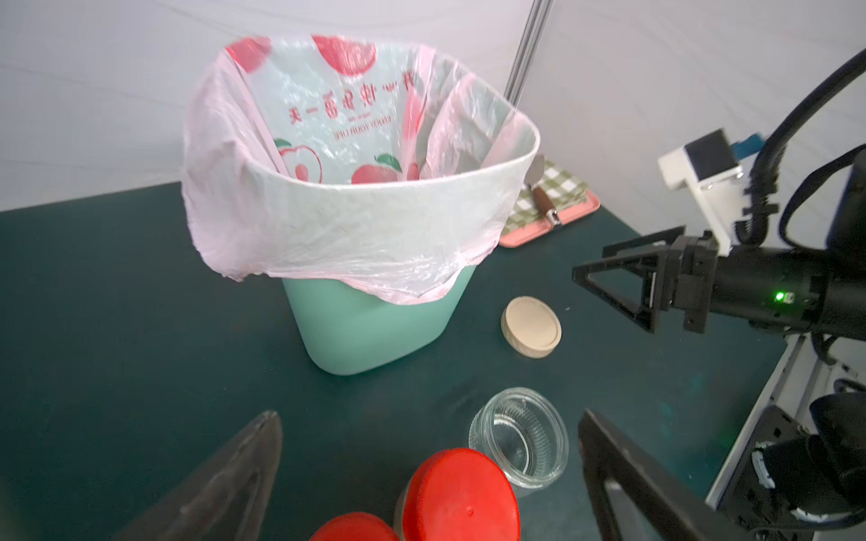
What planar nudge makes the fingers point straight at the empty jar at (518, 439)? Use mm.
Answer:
99 mm to the right; 228 mm down
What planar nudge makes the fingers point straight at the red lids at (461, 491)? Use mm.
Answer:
20 mm to the right; 113 mm down
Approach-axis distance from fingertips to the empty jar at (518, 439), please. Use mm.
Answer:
153 mm
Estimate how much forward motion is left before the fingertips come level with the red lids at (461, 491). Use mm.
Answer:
43 mm
